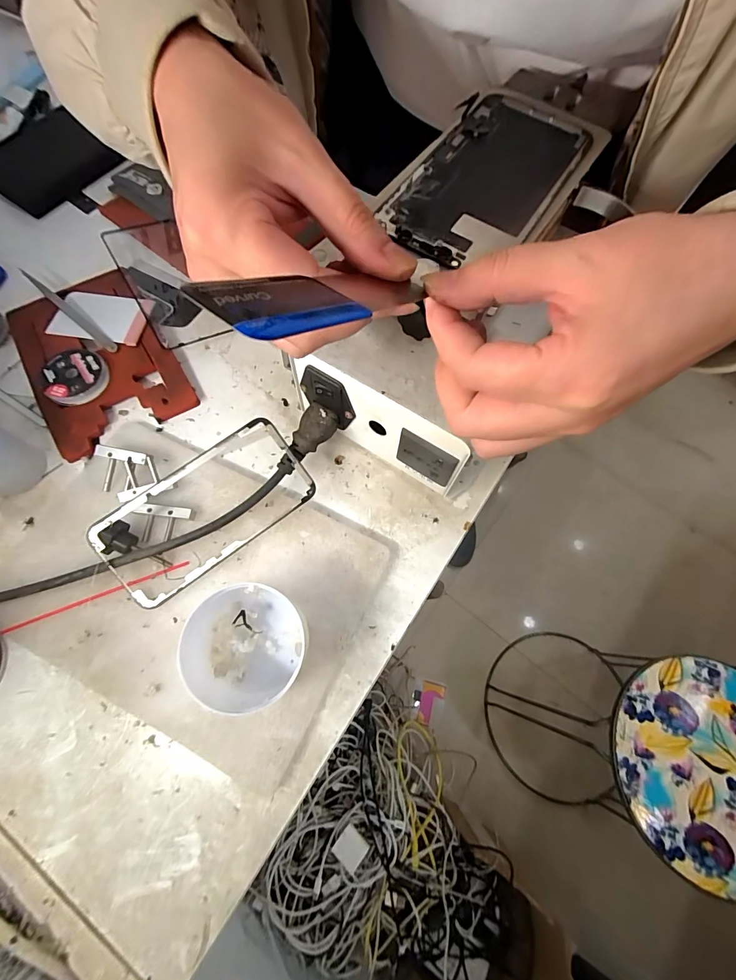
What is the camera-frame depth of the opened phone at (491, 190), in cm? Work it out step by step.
Edge pixels: (417, 258), (564, 111)
Actual span across the line of sight: about 11.0 cm
Apparent span = sqrt((564 - 417)^2 + (258 - 111)^2) = 208 px
Focal length: about 390 px
Depth = focal length * actual span / apparent span = 390 * 11.0 / 208 = 20.6 cm
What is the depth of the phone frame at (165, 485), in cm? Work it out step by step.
Edge pixels: (96, 565), (282, 435)
Actual span across the line of sight: about 15.8 cm
Apparent span = sqrt((282 - 96)^2 + (565 - 435)^2) = 227 px
Depth = focal length * actual span / apparent span = 390 * 15.8 / 227 = 27.1 cm
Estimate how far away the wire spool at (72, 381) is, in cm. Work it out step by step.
Edge pixels: (42, 377), (110, 377)
Actual span across the line of sight: about 5.4 cm
Apparent span = 110 - 42 = 68 px
Depth = focal length * actual span / apparent span = 390 * 5.4 / 68 = 31.0 cm
